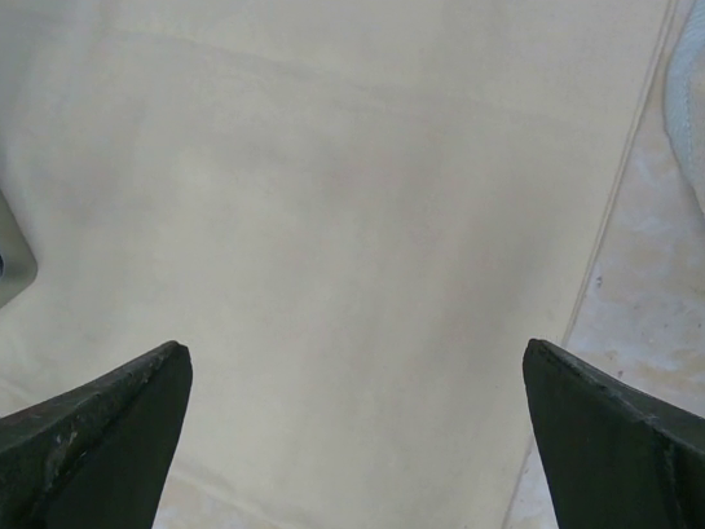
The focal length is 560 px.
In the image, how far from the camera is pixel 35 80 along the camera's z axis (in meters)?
0.465

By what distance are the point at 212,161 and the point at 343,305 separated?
5.72 inches

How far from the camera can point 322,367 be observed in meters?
0.376

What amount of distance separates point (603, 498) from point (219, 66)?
0.398m

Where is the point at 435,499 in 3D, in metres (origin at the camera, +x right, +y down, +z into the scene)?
(0.052, 0.149, 0.348)

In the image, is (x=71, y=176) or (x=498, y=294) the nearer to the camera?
(x=498, y=294)

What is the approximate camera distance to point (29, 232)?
0.454m

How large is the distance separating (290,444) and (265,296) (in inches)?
4.01

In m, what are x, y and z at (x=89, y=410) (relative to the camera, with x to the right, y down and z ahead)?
(-0.045, 0.025, 0.096)

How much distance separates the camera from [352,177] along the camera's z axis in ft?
1.251

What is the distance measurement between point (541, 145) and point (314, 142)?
15.1 cm

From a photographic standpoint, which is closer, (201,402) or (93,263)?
(201,402)

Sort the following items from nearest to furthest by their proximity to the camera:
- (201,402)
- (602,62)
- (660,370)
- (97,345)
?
(660,370)
(602,62)
(201,402)
(97,345)

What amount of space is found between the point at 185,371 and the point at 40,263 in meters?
0.367

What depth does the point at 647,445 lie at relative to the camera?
0.273 feet

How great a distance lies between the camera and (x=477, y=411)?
0.346 m

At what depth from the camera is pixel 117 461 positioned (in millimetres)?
105

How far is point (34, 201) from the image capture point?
0.455 meters

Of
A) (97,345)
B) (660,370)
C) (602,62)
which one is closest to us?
(660,370)

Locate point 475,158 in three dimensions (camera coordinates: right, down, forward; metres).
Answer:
(0.079, -0.068, 0.360)

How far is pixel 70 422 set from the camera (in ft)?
0.297

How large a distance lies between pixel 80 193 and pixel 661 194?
414mm

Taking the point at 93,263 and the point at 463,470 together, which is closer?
the point at 463,470
